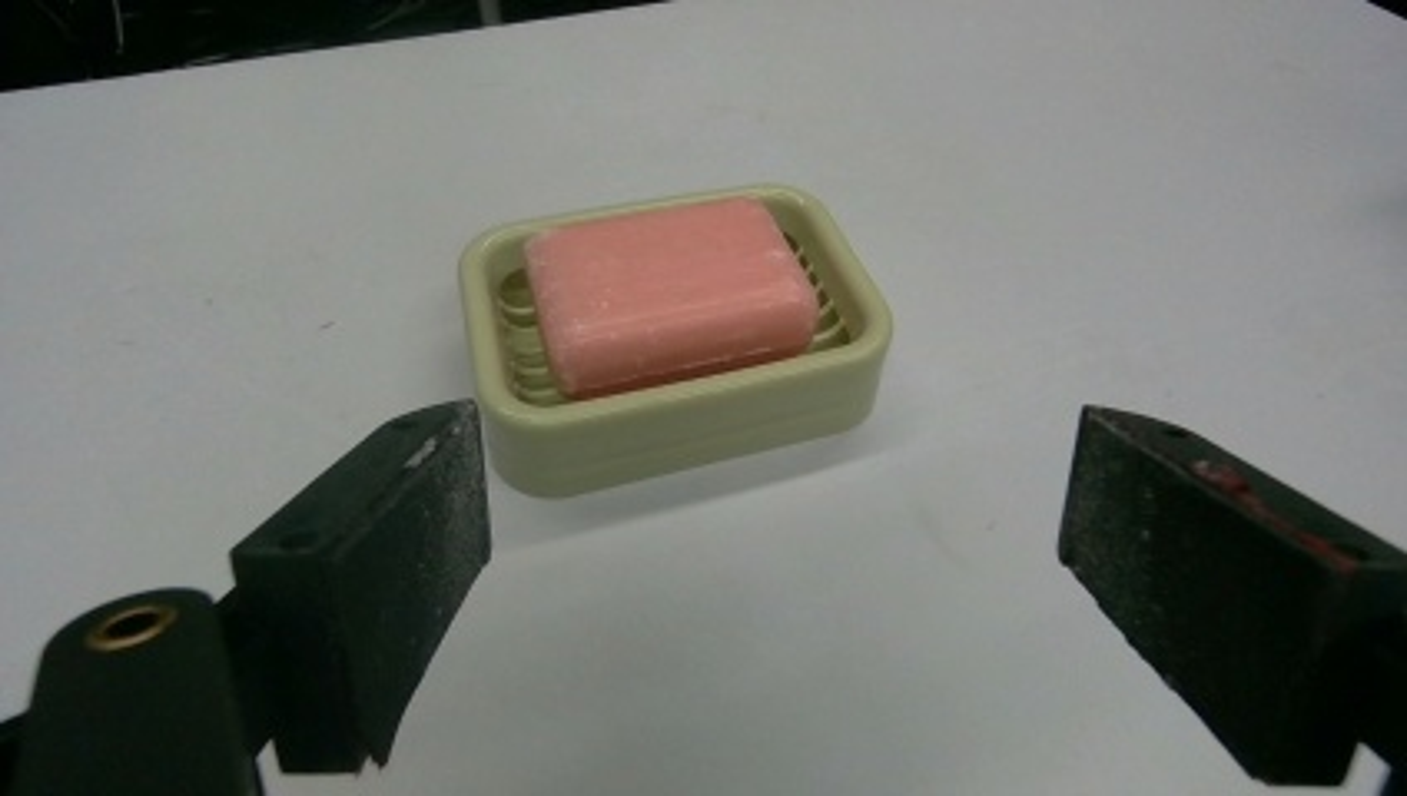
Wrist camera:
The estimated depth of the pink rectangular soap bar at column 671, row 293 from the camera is 19.6 cm.
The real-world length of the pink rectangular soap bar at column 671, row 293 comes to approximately 7.5 cm.
